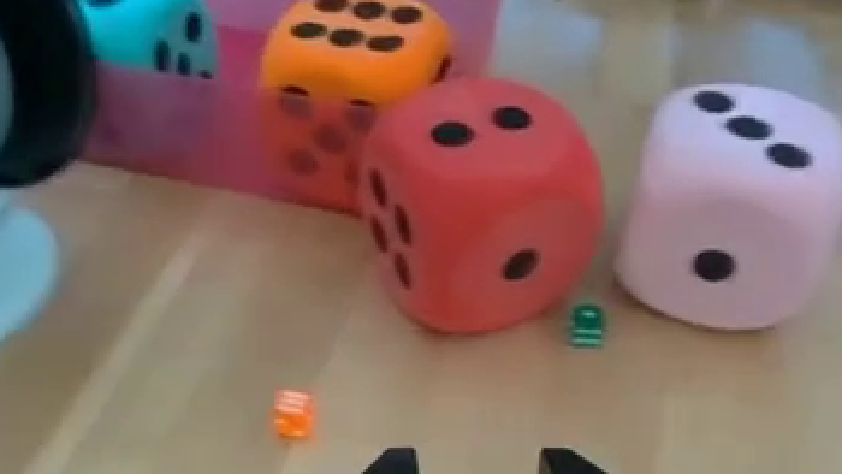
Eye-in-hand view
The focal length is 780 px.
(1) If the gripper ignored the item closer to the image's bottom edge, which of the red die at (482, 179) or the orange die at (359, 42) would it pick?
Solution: the orange die
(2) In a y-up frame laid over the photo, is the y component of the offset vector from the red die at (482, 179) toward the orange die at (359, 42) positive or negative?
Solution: positive
